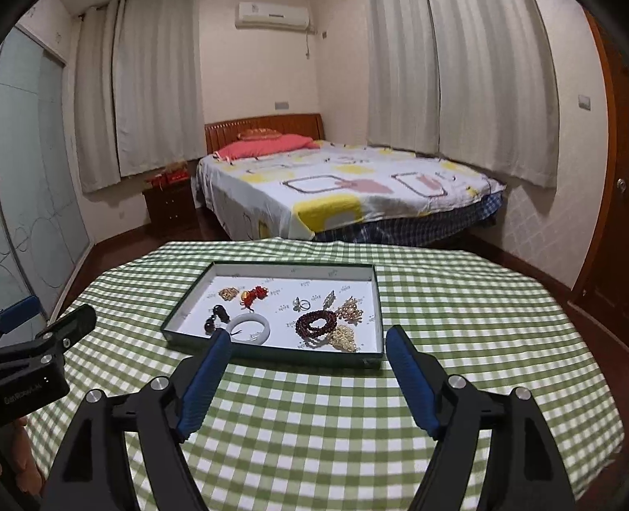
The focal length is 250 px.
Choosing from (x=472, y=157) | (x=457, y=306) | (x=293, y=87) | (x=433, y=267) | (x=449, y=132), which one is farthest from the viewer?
(x=293, y=87)

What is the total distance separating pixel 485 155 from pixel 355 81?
5.141ft

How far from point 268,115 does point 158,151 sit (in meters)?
1.242

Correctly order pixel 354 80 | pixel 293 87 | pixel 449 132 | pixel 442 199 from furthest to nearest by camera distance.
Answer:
pixel 293 87, pixel 354 80, pixel 449 132, pixel 442 199

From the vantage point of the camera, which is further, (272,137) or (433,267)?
(272,137)

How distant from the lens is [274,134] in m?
2.207

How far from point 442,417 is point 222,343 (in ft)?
0.316

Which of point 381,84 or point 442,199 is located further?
point 381,84

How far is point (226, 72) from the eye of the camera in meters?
2.040

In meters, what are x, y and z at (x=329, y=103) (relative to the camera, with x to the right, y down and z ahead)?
(0.187, -1.764, 2.546)

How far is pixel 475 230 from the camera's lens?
1.560m

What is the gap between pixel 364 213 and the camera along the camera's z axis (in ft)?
2.507

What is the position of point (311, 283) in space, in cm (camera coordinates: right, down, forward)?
(-0.6, 5.3, 48.1)

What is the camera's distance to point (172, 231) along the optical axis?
2091mm

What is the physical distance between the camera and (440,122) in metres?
1.489

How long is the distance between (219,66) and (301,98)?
41.33 inches

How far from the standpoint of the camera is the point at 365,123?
2.236m

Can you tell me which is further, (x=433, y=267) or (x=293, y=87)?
(x=293, y=87)

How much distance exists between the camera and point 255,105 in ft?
7.796

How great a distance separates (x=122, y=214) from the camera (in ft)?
6.669

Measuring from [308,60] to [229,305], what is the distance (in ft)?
10.298

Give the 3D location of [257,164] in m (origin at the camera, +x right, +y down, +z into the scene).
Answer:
(-0.370, -0.596, 1.552)

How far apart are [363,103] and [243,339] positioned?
2.493 metres
